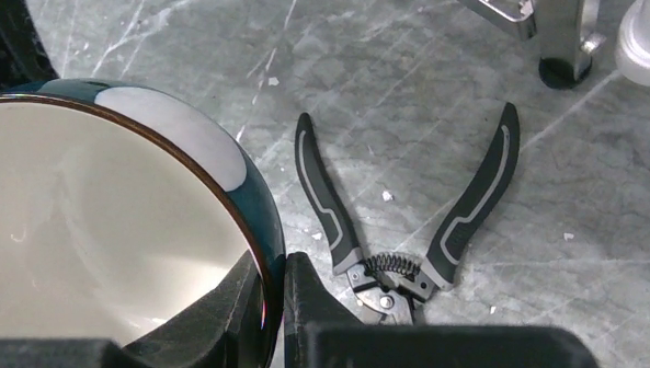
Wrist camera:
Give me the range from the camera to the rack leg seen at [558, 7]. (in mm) 169mm.
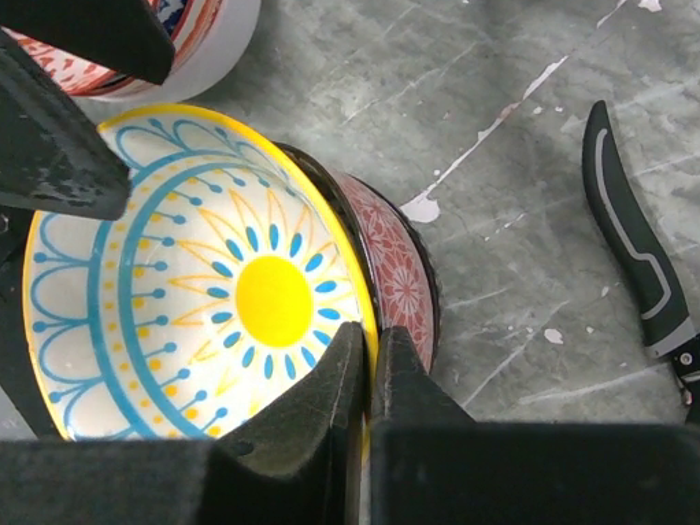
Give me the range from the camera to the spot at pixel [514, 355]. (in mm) 256mm.
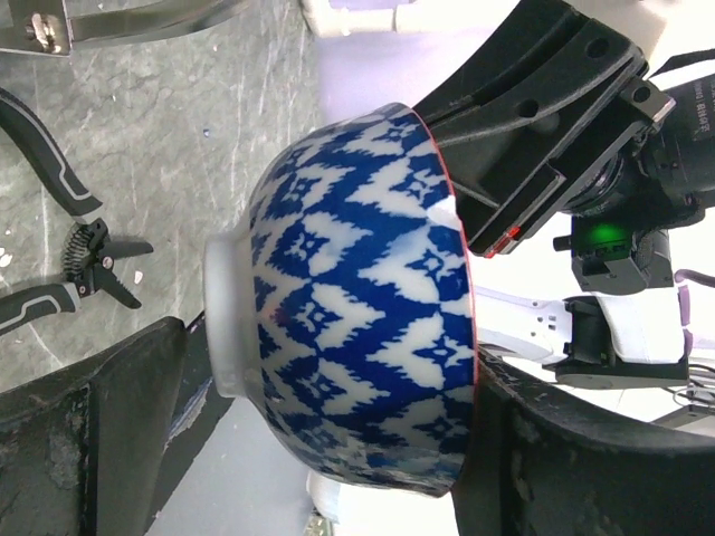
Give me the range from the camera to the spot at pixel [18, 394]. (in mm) 82mm.
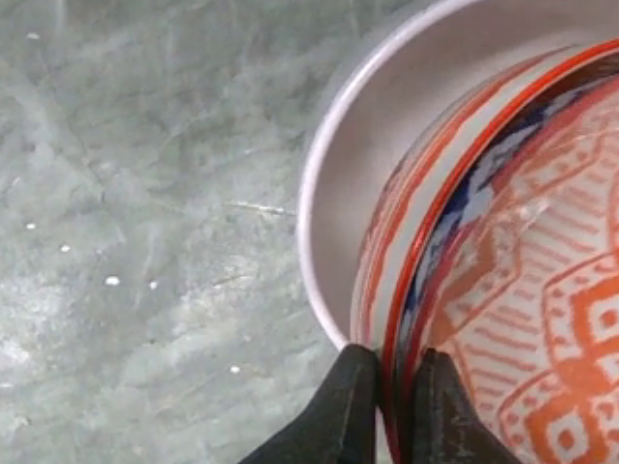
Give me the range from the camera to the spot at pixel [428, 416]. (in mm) 108mm.
